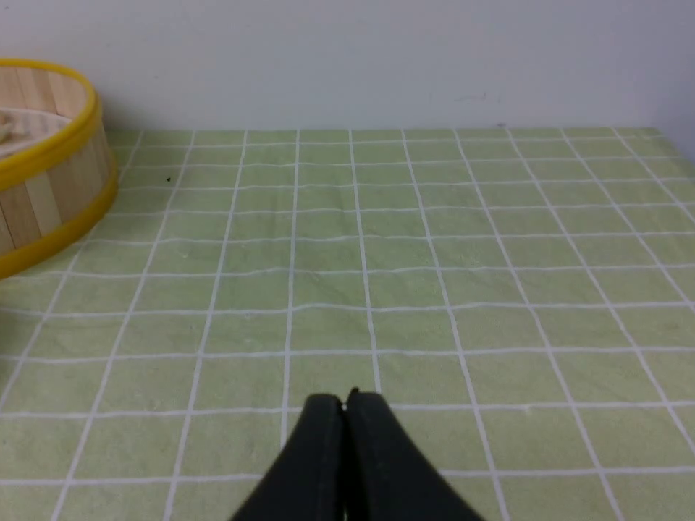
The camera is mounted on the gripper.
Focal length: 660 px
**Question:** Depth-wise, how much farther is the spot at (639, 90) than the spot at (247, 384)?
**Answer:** about 23.6 cm

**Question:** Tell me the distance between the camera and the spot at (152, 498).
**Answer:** about 28.0 cm

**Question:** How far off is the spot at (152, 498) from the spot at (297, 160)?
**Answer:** about 33.6 cm

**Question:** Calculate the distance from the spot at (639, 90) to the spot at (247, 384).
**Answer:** about 43.4 cm

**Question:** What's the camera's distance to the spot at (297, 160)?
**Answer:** about 55.6 cm

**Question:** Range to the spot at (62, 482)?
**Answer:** about 28.6 cm

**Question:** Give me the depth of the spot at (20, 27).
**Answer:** about 54.6 cm

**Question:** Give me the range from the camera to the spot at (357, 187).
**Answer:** about 51.5 cm

